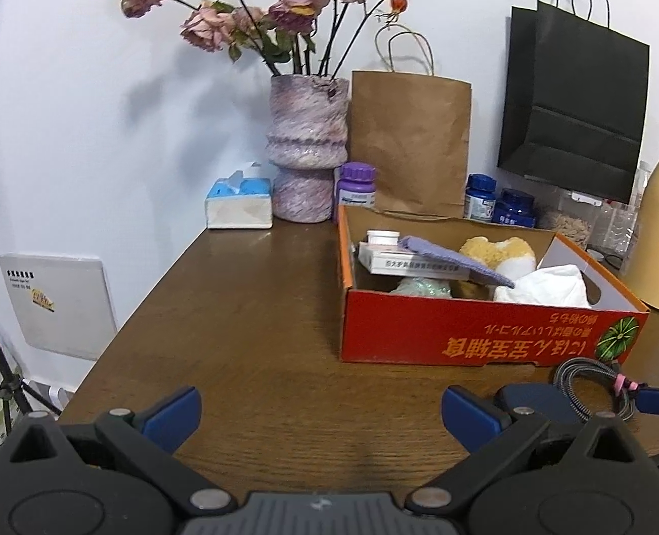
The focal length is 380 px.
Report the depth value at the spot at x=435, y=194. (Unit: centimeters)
61.5
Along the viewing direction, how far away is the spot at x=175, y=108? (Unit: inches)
25.5
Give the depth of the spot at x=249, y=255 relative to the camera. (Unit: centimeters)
49.1
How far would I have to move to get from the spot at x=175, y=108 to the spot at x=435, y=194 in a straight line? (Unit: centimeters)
51.3
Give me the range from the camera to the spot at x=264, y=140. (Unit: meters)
0.674
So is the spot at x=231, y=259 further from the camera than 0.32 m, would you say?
Yes
